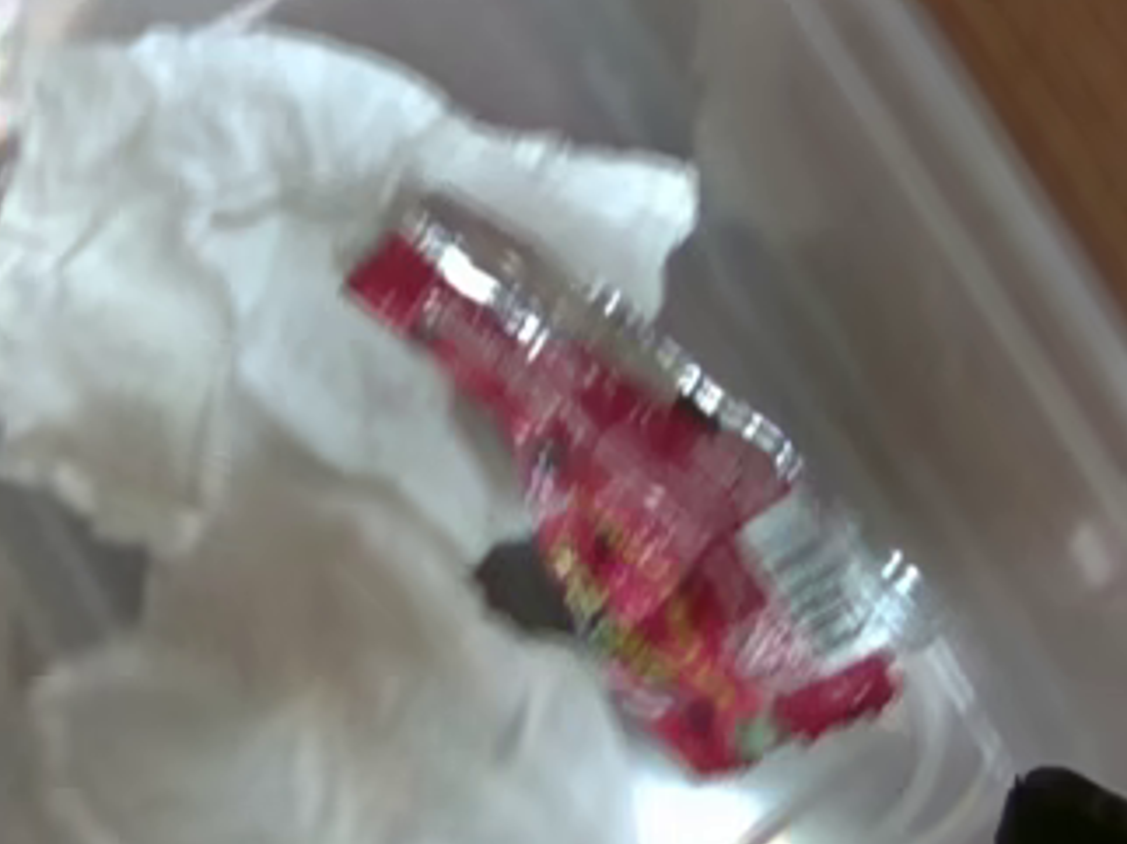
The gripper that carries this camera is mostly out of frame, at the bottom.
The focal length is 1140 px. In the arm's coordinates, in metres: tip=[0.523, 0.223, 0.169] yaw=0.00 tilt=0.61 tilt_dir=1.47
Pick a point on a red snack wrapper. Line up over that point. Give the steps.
Red snack wrapper: pixel (740, 604)
Where the gripper would land: (405, 672)
Error right in the image: about 0.064 m
Error up in the image: about 0.016 m
Image right, in the arm's axes = (cos(yaw), sin(yaw)) = (cos(0.00), sin(0.00)) = (1.000, 0.000)
Image up, in the arm's axes = (-sin(yaw), cos(yaw)) = (0.000, 1.000)
Move = error right * image right + error up * image up = 0.064 * (1.000, 0.000) + 0.016 * (0.000, 1.000) = (0.064, 0.016) m
Goal = tip + move = (0.523, 0.223) + (0.064, 0.016) = (0.587, 0.239) m
Length of the move = sqrt(0.064^2 + 0.016^2) = 0.066 m
Lined up before the move (within 0.02 m)? 0.066 >= 0.02, so no
